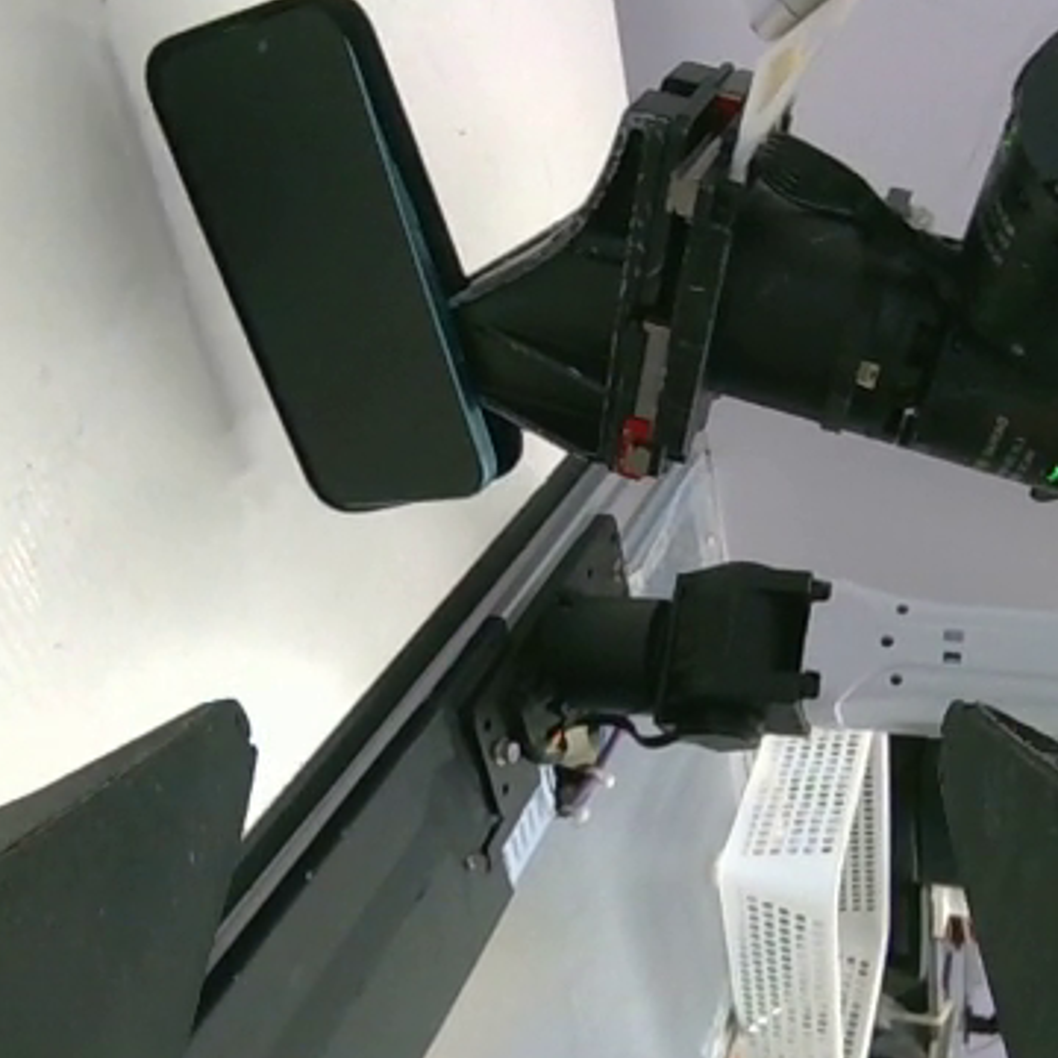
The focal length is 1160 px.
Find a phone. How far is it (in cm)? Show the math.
Pixel: (283, 119)
Endpoints: (244, 13), (419, 500)
Span in pixels = √((419 − 244)² + (500 − 13)²) = 517 px
Actual span ≈ 14.2 cm
Depth = focal length × actual span / span in pixels = 1160 × 14.2 / 517 = 31.9 cm
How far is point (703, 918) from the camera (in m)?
0.911
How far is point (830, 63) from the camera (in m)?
0.702
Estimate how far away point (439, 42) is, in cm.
49.8
